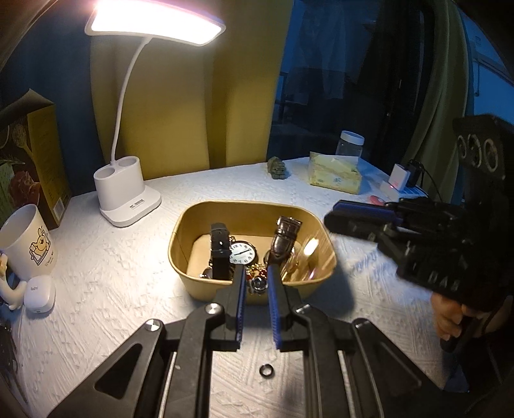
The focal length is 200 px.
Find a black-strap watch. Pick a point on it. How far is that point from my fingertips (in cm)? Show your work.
Where the fingertips would meet: at (254, 271), depth ≈ 13.1 cm
Black-strap watch: at (220, 241), depth ≈ 16.5 cm
Forward = object depth - fingertip depth = 16.5 - 13.1 = 3.4 cm
Right of the fingertips ≈ -2.8 cm
Down from the fingertips ≈ -1.6 cm
Straight-line distance = sqrt(forward^2 + right^2 + down^2) = sqrt(3.4^2 + (-2.8)^2 + (-1.6)^2) = 4.7 cm
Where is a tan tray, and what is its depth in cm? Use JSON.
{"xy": [250, 221], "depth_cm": 26.0}
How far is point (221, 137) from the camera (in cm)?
41.6
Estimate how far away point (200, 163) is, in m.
0.422
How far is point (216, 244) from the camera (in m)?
0.163
